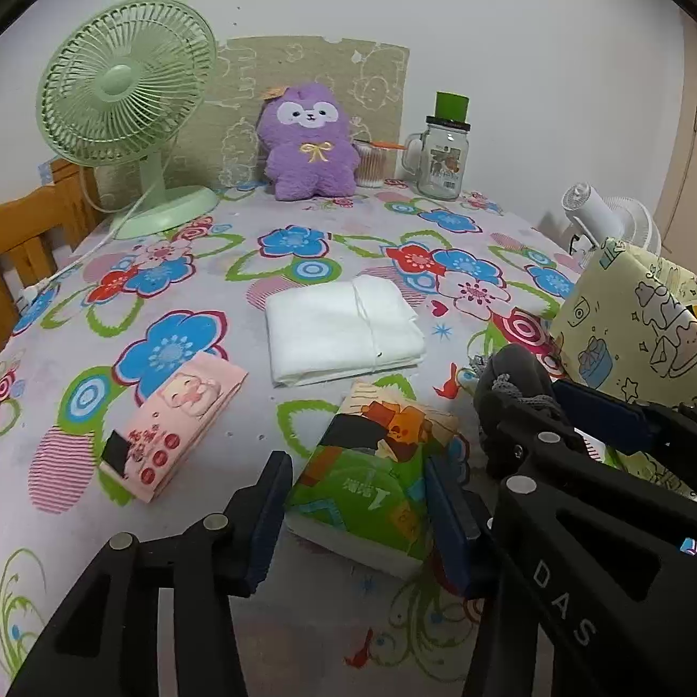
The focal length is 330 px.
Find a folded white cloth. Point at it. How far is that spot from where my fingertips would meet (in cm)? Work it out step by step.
Where the fingertips would meet: pixel (354, 461), depth ≈ 13.1 cm
Folded white cloth: pixel (342, 333), depth ≈ 18.0 cm
Forward = object depth - fingertip depth = 18.0 - 13.1 = 4.9 cm
Right of the fingertips ≈ -0.7 cm
Down from the fingertips ≈ -5.8 cm
Straight-line distance = √(forward² + right² + down²) = √(4.9² + (-0.7)² + (-5.8)²) = 7.6 cm
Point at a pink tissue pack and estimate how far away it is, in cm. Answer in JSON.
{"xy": [170, 424], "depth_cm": 14.5}
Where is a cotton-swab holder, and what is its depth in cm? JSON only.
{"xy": [371, 164], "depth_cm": 45.3}
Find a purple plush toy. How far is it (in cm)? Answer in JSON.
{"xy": [310, 145], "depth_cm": 37.1}
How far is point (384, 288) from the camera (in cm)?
20.7
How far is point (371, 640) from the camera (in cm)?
9.6
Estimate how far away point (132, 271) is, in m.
0.265
